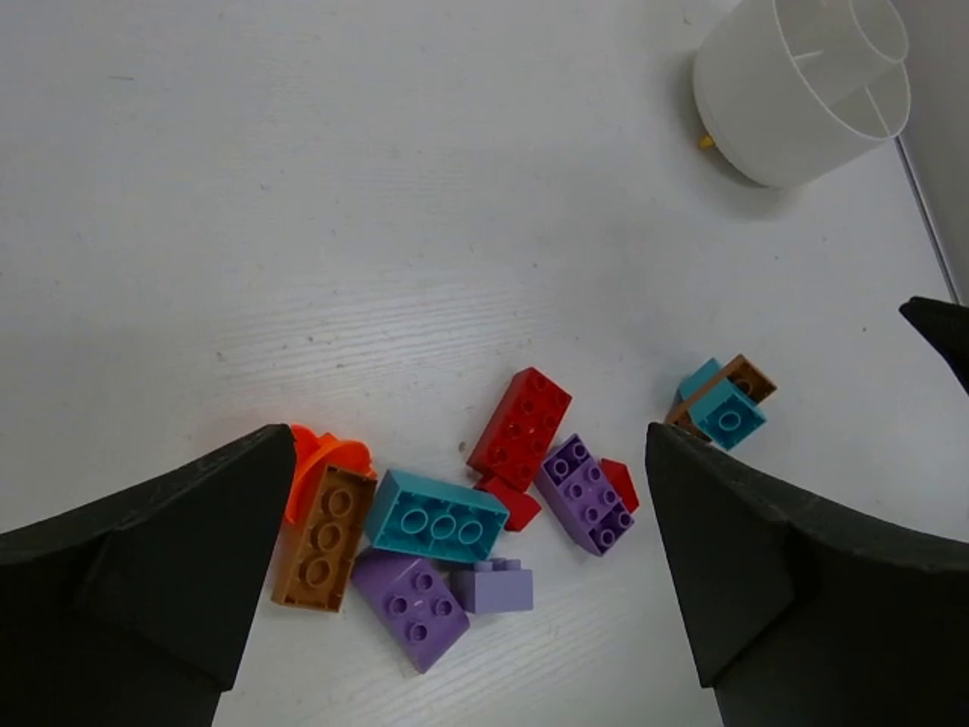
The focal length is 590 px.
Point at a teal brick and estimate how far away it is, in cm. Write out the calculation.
Pixel: (421, 515)
Edge pixels: (427, 556), (446, 483)
Size in pixels = √((446 − 427)² + (556 − 483)²) = 75 px
Actual size ≈ 3.6 cm
Depth = focal length × actual size / size in pixels = 590 × 3.6 / 75 = 28.3 cm
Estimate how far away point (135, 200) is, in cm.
28.1
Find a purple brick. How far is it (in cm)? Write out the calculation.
Pixel: (405, 591)
Edge pixels: (374, 550), (448, 648)
Size in pixels = √((448 − 374)² + (648 − 550)²) = 123 px
Actual size ≈ 5.8 cm
Depth = focal length × actual size / size in pixels = 590 × 5.8 / 123 = 27.8 cm
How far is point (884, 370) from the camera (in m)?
0.516
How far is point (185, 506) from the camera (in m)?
0.099
